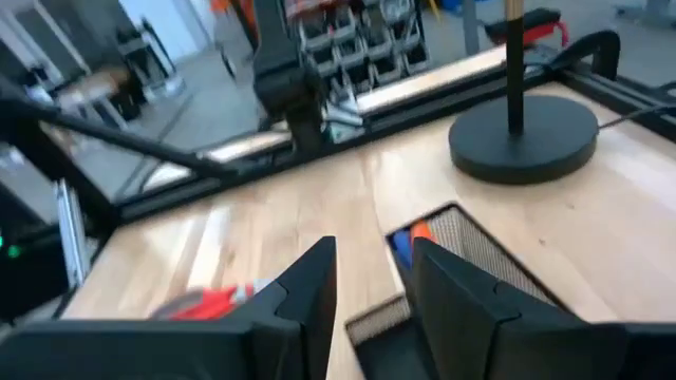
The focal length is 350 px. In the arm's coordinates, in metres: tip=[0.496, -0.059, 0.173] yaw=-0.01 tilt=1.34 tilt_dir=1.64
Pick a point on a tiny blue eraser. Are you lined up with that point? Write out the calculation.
Tiny blue eraser: at (402, 235)
Where the gripper would land if lowered straight down: below the image
Offset right in the image: about 0.006 m
Offset up in the image: about 0.077 m
Image right, in the arm's axes = (cos(yaw), sin(yaw)) = (cos(-0.01), sin(-0.01)) = (1.000, -0.010)
Image up, in the arm's axes = (-sin(yaw), cos(yaw)) = (0.010, 1.000)
Move = offset right * image right + offset up * image up = 0.006 * (1.000, -0.010) + 0.077 * (0.010, 1.000) = (0.007, 0.077) m
New position = tip + move = (0.496, -0.059) + (0.007, 0.077) = (0.503, 0.018) m
Distance to move = sqrt(0.007^2 + 0.077^2) = 0.077 m
Lined up (within 0.02 m)? 0.077 >= 0.02, so no
